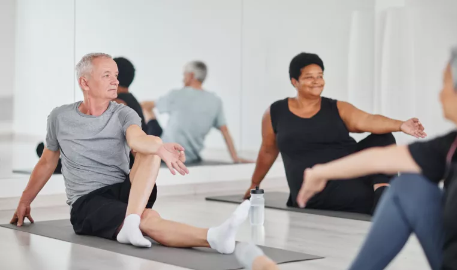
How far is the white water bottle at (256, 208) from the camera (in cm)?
396.9
